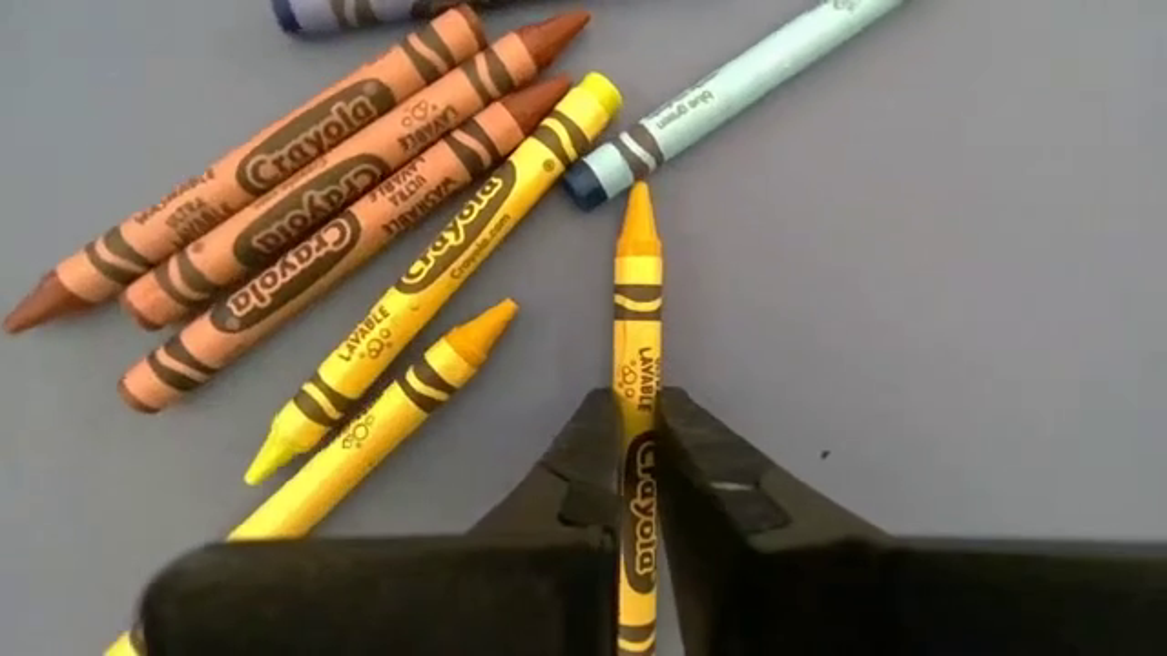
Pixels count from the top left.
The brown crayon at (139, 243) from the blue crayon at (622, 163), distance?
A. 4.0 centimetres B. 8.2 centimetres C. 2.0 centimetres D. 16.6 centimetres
B.
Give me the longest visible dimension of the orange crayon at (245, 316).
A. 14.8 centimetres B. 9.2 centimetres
B.
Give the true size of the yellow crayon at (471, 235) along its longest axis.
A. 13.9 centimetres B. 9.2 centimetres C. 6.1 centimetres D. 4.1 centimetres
B.
